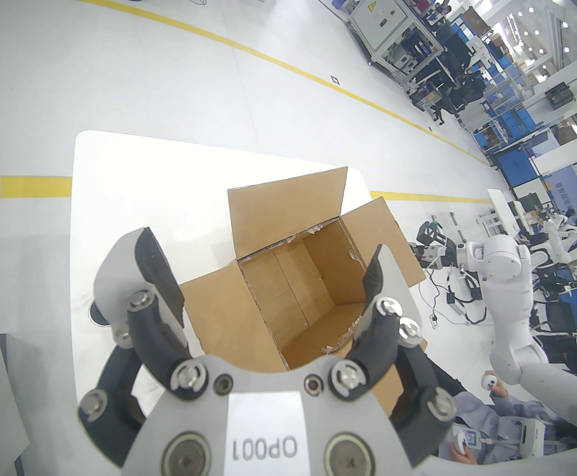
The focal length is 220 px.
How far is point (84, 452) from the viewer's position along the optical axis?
340 mm

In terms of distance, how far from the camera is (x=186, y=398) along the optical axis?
58 millimetres

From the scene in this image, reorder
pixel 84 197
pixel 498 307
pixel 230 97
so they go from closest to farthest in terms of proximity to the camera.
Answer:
pixel 84 197 → pixel 498 307 → pixel 230 97

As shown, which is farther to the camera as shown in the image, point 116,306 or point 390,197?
point 390,197

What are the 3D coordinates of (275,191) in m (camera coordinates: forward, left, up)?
(0.371, -0.002, 0.077)

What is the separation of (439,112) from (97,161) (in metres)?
7.09

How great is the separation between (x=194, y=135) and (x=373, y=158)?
83.63 inches

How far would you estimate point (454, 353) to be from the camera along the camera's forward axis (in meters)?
2.03

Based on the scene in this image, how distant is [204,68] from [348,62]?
2838 mm

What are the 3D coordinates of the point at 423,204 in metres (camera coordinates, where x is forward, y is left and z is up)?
(2.930, -2.077, 0.437)

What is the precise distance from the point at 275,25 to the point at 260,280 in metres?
3.29

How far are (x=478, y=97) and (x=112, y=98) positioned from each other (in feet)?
24.06

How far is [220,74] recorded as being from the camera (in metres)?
1.69

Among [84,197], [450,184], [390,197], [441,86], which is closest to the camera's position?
[84,197]

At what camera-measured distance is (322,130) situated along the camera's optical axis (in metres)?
2.19

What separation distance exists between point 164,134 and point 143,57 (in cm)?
64.4

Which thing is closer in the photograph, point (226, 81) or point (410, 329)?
point (410, 329)

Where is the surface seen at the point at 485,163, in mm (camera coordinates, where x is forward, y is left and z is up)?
(6156, -6424, 2192)

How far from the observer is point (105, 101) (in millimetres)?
1133

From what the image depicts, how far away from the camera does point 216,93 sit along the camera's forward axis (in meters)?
1.59

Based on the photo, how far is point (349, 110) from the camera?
2683mm

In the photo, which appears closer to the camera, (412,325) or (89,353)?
(412,325)

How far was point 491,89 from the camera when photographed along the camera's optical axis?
5.12 metres
